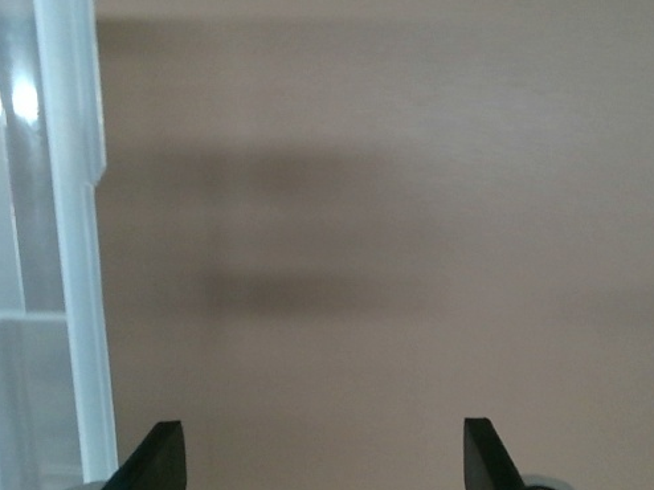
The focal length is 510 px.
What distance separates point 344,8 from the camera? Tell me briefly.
Maybe 13.2 inches.
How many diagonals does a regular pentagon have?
A regular pentagon has five diagonals.
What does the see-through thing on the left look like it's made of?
Clear or translucent plastic
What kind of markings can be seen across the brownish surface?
Soft, blurry darker bands
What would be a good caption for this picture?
Two dark gripper fingertips point toward a plain brownish surface, with a translucent object along the left edge.
